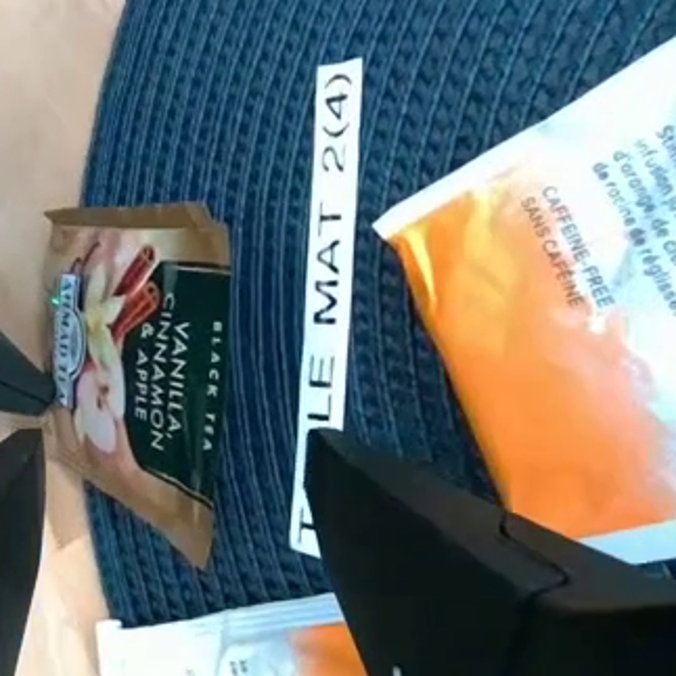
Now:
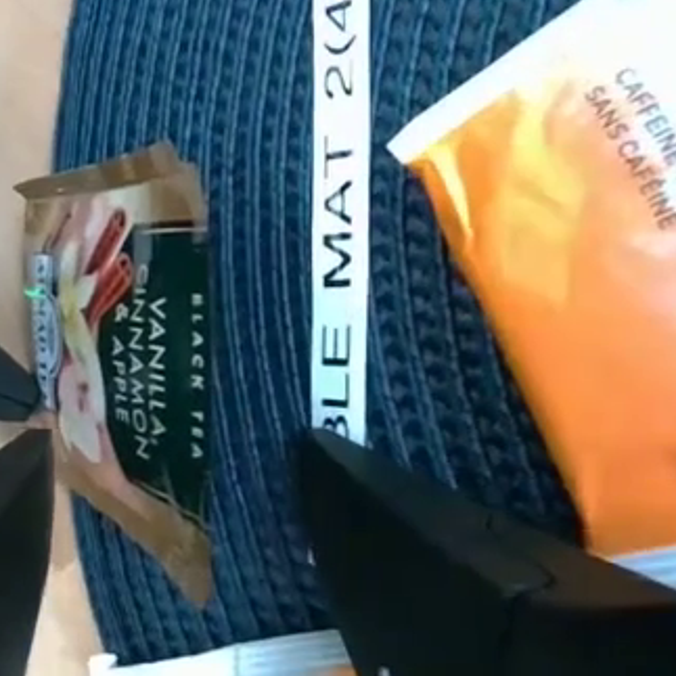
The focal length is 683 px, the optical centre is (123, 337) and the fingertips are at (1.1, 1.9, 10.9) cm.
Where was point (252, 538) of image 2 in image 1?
[244, 525]
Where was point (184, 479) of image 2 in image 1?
[194, 467]
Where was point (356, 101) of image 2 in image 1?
[347, 176]
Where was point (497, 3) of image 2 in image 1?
[458, 113]
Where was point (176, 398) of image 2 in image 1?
[193, 402]
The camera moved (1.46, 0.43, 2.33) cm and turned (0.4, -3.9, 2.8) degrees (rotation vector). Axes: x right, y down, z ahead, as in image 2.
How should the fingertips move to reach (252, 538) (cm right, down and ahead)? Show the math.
Match in image 1: (244, 525)
Lens distortion: small
With the camera's turn undone = (244, 525) rotated by (-0.4, 3.9, -2.8) degrees = (302, 526)
Shift in x = 302 - 252 = 50 px
Pixels from centre = 302 - 123 = 179 px
Depth = (focal length * move right - pixels from centre * move ahead) / shift = (683 * 1.46 - 179 * 2.33) / 50 = (997.18 - 417.07) / 50 = 580.11 / 50 = 11.6 cm
Right of the camera = (x - centre x) * depth / focal length = (252 - 123) * 11.6 / 683 = 2.2 cm
Down from the camera = (y - centre y) * depth / focal length = (538 - 337) * 11.6 / 683 = 3.4 cm
From the fingertips = (right, down, depth) - fingertips = (2.2, 3.4, 11.6) - (1.1, 1.9, 10.9) = (1.1, 1.5, 0.7) cm
Would the fingertips close on that exact spot? maybe
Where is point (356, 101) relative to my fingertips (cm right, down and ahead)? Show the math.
Match in image 1: (347, 176)
Lens distortion: small
With the camera's turn undone = (347, 176) rotated by (-0.4, 3.9, -2.8) degrees = (391, 165)
Shift in y = 165 - 101 = 64 px
Pixels from centre = 165 - 337 = -172 px
Depth = (focal length * move down - pixels from centre * move ahead) / shift = (683 * 0.43 - (-172) * 2.33) / 64 = (293.69 - (-400.76)) / 64 = 694.45 / 64 = 10.9 cm
Right of the camera = (x - centre x) * depth / focal length = (356 - 123) * 10.9 / 683 = 3.7 cm
Down from the camera = (y - centre y) * depth / focal length = (101 - 337) * 10.9 / 683 = -3.8 cm
From the fingertips = (right, down, depth) - fingertips = (3.7, -3.8, 10.9) - (1.1, 1.9, 10.9) = (2.6, -5.7, 0.0) cm
Would the fingertips close on that exact spot? no
